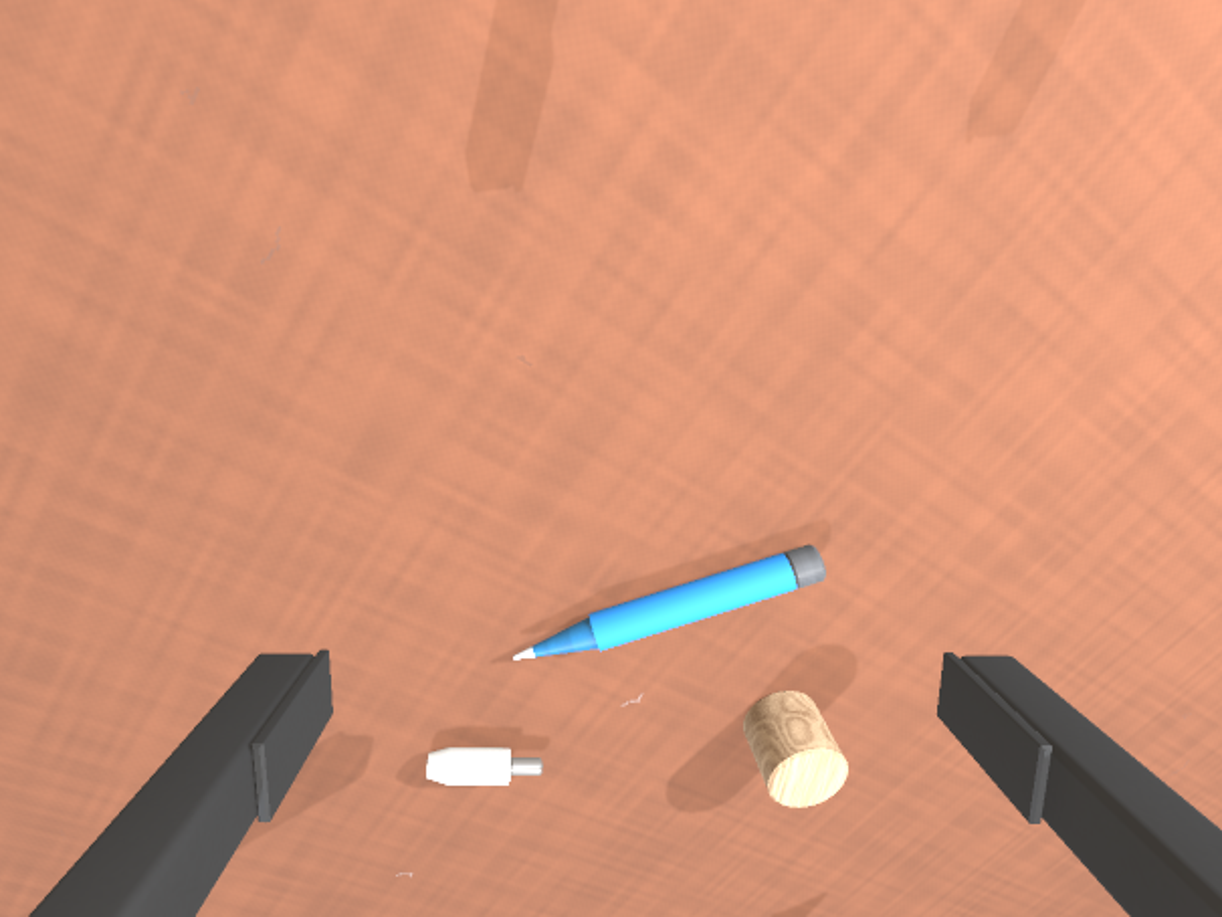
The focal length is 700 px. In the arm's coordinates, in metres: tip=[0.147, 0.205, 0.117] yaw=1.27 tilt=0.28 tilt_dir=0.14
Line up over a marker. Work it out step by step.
Marker: pixel (687, 602)
Spot straight below the gripper: (572, 440)
Offset right in the picture ~ 0.032 m
Offset up in the picture ~ -0.050 m
Picture right, in the arm's axes = (cos(yaw), sin(yaw)) = (cos(1.27), sin(1.27)) = (0.296, 0.955)
Picture up, in the arm's axes = (-sin(yaw), cos(yaw)) = (-0.955, 0.296)
Move = offset right * picture right + offset up * picture up = 0.032 * (0.296, 0.955) + (-0.050) * (-0.955, 0.296) = (0.057, 0.016) m
Target = tip + move = (0.147, 0.205) + (0.057, 0.016) = (0.204, 0.221) m
Distance to move = sqrt(0.057**2 + 0.016**2) = 0.059 m
Lined up before the move (within 0.02 m)? 0.059 >= 0.02, so no
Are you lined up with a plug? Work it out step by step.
Plug: pixel (479, 766)
Spot straight below the gripper: (572, 440)
Offset right in the picture ~ -0.031 m
Offset up in the picture ~ -0.110 m
Picture right, in the arm's axes = (cos(yaw), sin(yaw)) = (cos(1.27), sin(1.27)) = (0.296, 0.955)
Picture up, in the arm's axes = (-sin(yaw), cos(yaw)) = (-0.955, 0.296)
Move = offset right * picture right + offset up * picture up = -0.031 * (0.296, 0.955) + (-0.110) * (-0.955, 0.296) = (0.096, -0.062) m
Target = tip + move = (0.147, 0.205) + (0.096, -0.062) = (0.243, 0.143) m
Distance to move = sqrt(0.096**2 + (-0.062)**2) = 0.114 m
Lined up (within 0.02 m)? 0.114 >= 0.02, so no
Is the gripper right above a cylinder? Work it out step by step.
Cylinder: pixel (794, 750)
Spot straight below the gripper: (572, 440)
Offset right in the picture ~ 0.067 m
Offset up in the picture ~ -0.100 m
Picture right, in the arm's axes = (cos(yaw), sin(yaw)) = (cos(1.27), sin(1.27)) = (0.296, 0.955)
Picture up, in the arm's axes = (-sin(yaw), cos(yaw)) = (-0.955, 0.296)
Move = offset right * picture right + offset up * picture up = 0.067 * (0.296, 0.955) + (-0.100) * (-0.955, 0.296) = (0.115, 0.034) m
Target = tip + move = (0.147, 0.205) + (0.115, 0.034) = (0.262, 0.239) m
Distance to move = sqrt(0.115**2 + 0.034**2) = 0.120 m
Lined up (within 0.02 m)? 0.120 >= 0.02, so no
